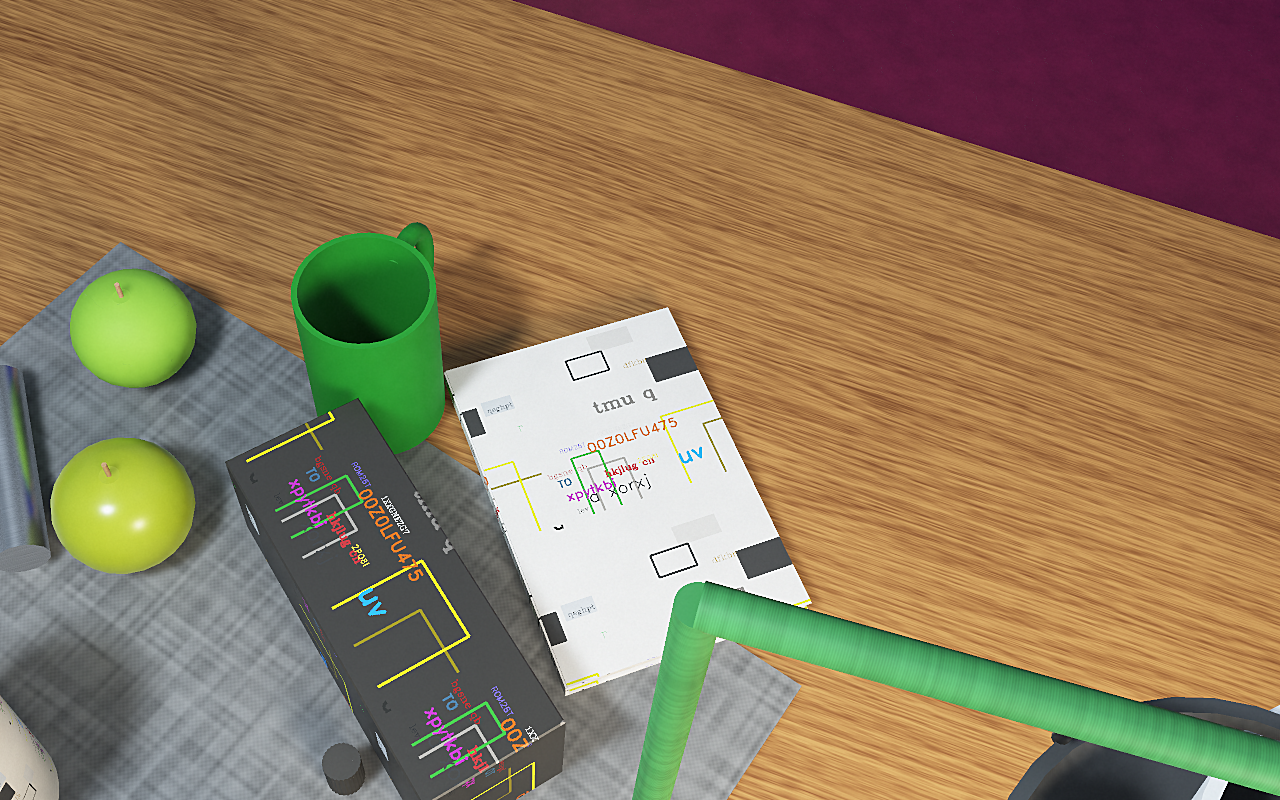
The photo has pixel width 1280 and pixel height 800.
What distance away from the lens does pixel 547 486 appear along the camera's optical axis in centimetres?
77.9

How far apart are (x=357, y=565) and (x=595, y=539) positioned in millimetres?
135

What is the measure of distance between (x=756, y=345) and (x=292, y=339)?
26.4 centimetres

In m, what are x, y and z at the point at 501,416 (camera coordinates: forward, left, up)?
(0.800, 0.075, -0.009)

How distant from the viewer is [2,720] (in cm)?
61.0

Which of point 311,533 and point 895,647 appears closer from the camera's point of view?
point 895,647

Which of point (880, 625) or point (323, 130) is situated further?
point (323, 130)

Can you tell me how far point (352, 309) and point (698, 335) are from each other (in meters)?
0.198

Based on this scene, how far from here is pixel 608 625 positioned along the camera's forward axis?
2.429 feet

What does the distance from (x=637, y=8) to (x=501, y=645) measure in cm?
179.1

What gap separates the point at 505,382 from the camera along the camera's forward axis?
812mm

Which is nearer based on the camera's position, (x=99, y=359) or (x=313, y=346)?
(x=313, y=346)

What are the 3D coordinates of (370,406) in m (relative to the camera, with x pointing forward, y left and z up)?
(0.751, 0.137, -0.003)

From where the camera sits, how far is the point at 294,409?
0.806m

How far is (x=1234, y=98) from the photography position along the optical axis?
7.512 ft

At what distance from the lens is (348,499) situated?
0.701 metres

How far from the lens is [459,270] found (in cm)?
86.6
